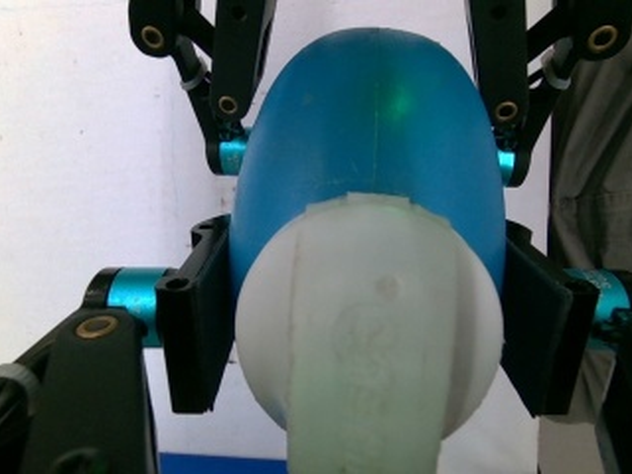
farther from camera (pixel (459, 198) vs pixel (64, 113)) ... pixel (64, 113)
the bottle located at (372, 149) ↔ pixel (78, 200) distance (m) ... 0.355
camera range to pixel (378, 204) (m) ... 0.063
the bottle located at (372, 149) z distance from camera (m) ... 0.071
